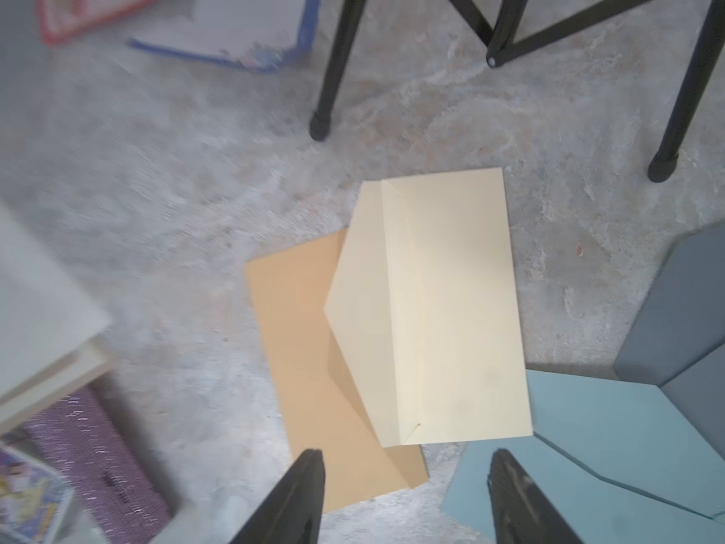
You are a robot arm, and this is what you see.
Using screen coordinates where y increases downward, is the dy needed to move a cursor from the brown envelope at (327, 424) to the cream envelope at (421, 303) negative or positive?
negative

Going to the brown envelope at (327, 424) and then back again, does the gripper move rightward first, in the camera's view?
no

